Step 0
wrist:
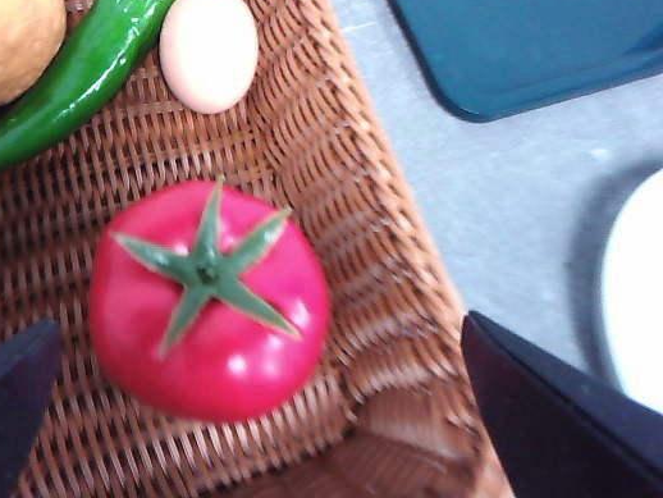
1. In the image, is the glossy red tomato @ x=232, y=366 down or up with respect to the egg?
Down.
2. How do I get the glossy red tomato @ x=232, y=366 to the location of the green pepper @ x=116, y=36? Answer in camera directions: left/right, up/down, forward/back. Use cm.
5.5 centimetres left; 11.9 centimetres up; 8.2 centimetres forward.
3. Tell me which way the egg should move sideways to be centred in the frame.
Right.
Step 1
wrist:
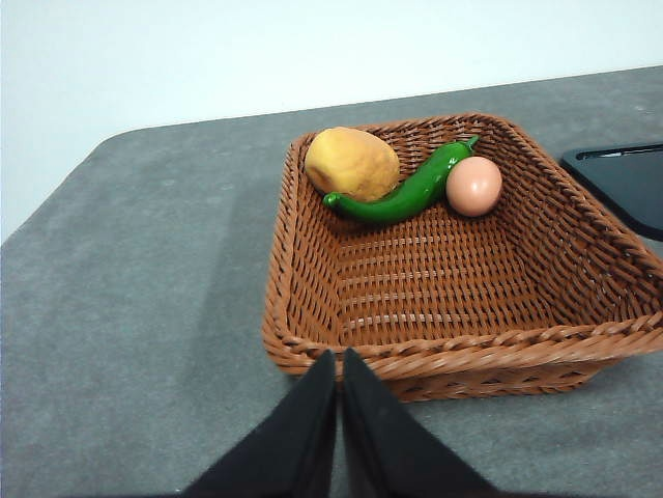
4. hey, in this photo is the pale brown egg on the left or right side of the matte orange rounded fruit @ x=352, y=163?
Right.
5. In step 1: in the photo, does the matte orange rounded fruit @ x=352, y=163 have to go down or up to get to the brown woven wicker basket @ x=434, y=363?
Down.
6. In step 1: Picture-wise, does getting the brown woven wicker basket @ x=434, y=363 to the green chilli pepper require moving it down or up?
Up.
